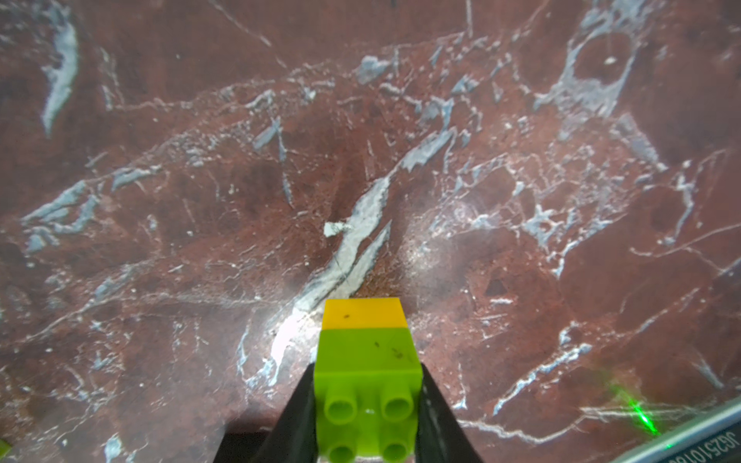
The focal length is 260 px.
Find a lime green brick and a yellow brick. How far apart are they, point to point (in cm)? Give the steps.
Lime green brick: at (369, 369), depth ≈ 7.3 cm
Yellow brick: at (348, 314), depth ≈ 9.3 cm
Difference in the image plane ≈ 1.1 cm
Depth difference = 9.3 - 7.3 = 2.0 cm
Total distance = sqrt(difference in the image plane^2 + depth difference^2) = sqrt(1.1^2 + 2.0^2) = 2.3 cm
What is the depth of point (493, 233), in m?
0.107
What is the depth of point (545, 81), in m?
0.092
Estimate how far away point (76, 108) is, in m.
0.084
